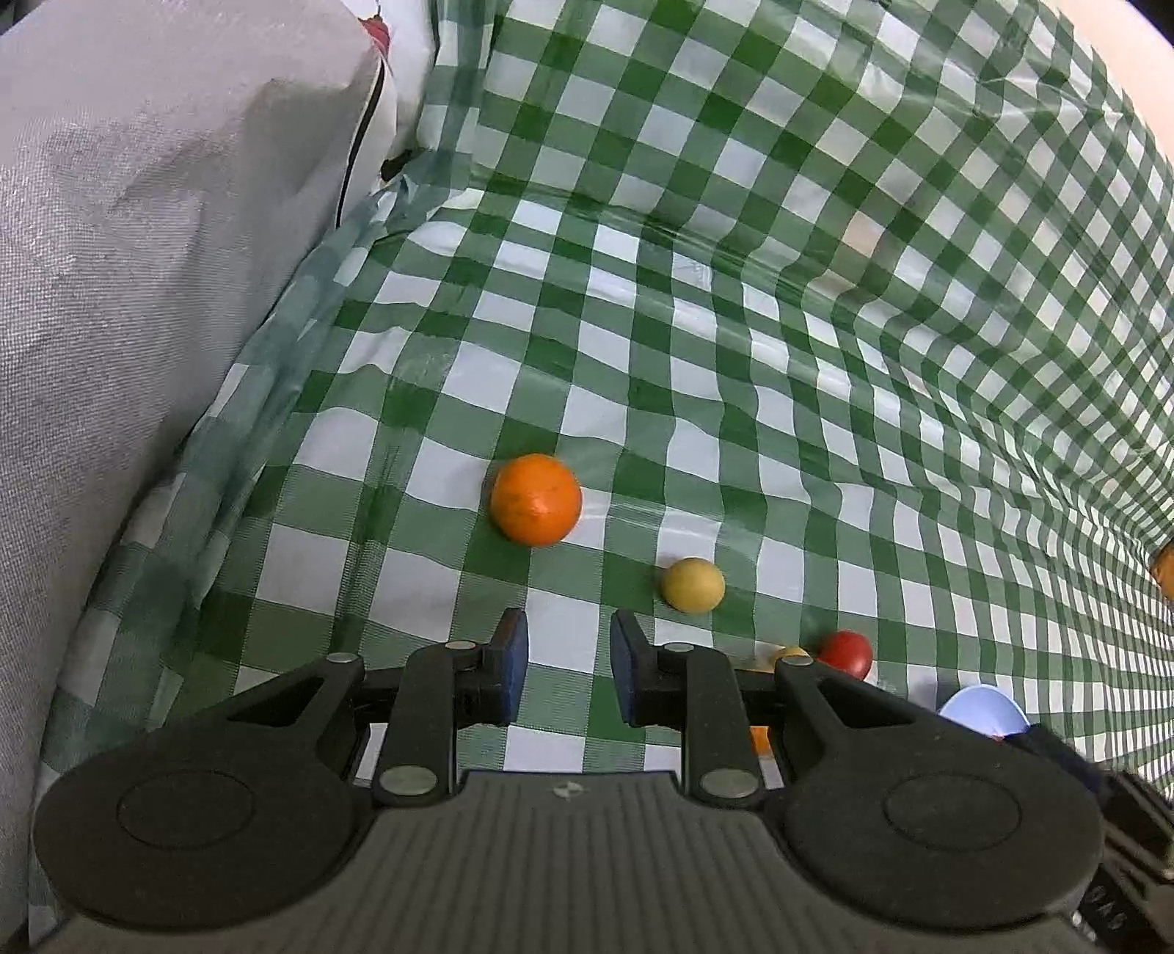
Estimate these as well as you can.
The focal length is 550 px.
In the image, to move the green checked cloth located at <821, 282> to the red tomato located at <845, 650>, is the direction down or up? Answer: down
With the light blue plate located at <984, 710> as the goal, is the required motion of the orange fruit located at <536, 501> to the left or to the right in the image? Answer: right
Assess: is the orange fruit located at <536, 501> too wide for a finger spread of 2 cm? True or false? Answer: true
When the green checked cloth located at <821, 282> is moved to the orange fruit located at <536, 501>, is the motion up or down in the image? Answer: down
Tell me whether the green checked cloth located at <821, 282> needs to go down or up in the image to reach the light blue plate located at <984, 710>. Answer: down
Horizontal direction for moving the green checked cloth located at <821, 282> to the orange fruit located at <536, 501>? (left/right) Answer: left
